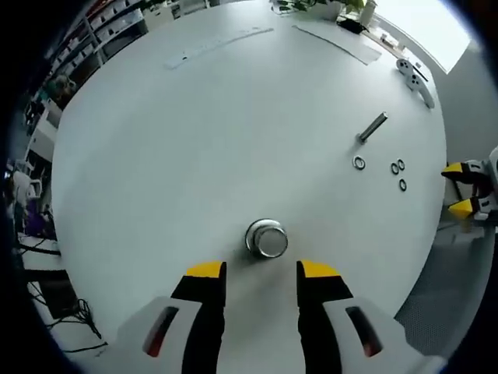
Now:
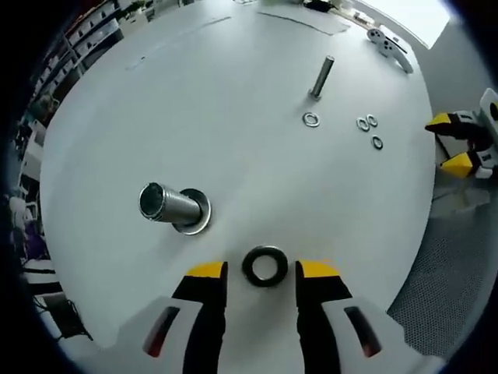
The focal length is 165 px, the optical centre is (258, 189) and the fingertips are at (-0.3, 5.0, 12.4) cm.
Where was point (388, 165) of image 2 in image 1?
[408, 205]
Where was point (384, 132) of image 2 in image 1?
[408, 174]
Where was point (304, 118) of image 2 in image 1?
[353, 162]
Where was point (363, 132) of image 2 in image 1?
[393, 175]
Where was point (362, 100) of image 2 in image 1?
[394, 141]
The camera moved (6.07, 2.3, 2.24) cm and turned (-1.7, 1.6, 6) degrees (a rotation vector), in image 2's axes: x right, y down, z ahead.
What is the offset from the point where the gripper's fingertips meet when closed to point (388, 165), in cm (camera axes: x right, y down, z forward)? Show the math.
Same point in image 1: (408, 205)
Lens distortion: too large to triangulate
Depth ≈ 15.2 cm
Right of the camera ≈ 15.7 cm
Down from the camera ≈ -2.9 cm
From the fingertips = (right, down, depth) − fingertips = (15.7, -2.9, 15.2) − (-0.3, 5.0, 12.4) = (16.0, -7.9, 2.8) cm
Would the fingertips close on that exact spot? no
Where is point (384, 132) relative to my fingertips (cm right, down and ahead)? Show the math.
Same point in image 1: (408, 174)
Lens distortion: too large to triangulate
Depth ≈ 16.4 cm
Right of the camera ≈ 17.0 cm
Down from the camera ≈ -7.7 cm
From the fingertips = (right, down, depth) − fingertips = (17.0, -7.7, 16.4) − (-0.3, 5.0, 12.4) = (17.3, -12.7, 4.0) cm
Would the fingertips close on that exact spot? no
